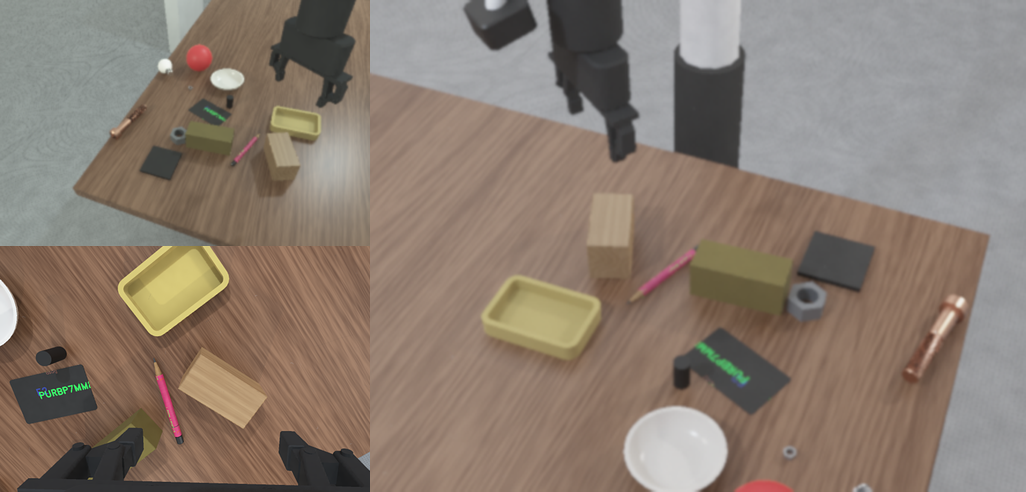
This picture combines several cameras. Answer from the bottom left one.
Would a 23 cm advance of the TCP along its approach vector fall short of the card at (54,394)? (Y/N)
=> N.
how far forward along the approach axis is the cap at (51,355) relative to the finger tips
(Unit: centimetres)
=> 13 cm.
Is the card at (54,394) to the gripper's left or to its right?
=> Left.
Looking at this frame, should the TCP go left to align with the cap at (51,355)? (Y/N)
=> Y.
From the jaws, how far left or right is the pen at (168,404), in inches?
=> Left: 2 in.
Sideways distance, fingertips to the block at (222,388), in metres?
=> Right: 0.01 m.
